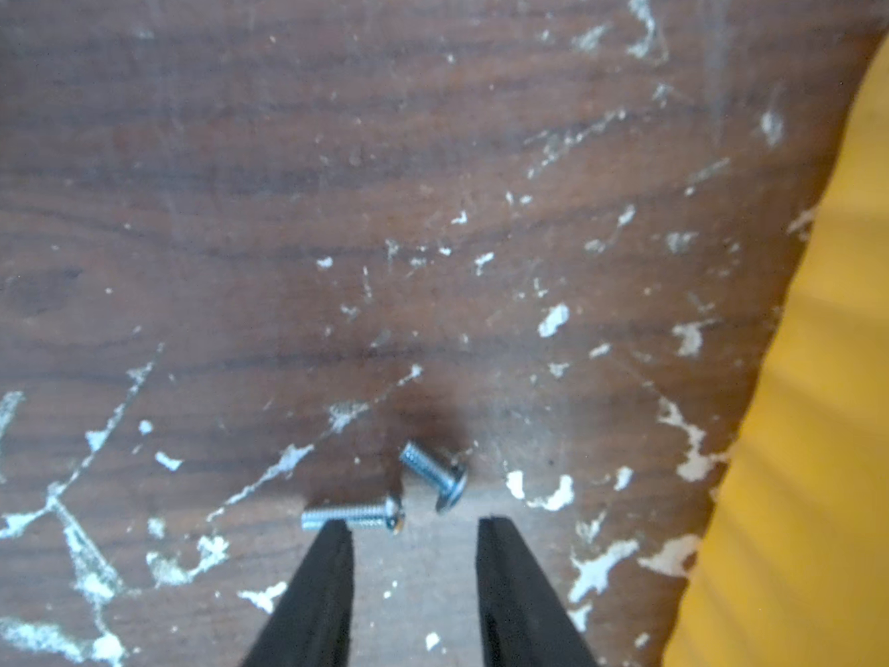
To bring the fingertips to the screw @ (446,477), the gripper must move 8mm to the right, 5mm up and 11mm forward.
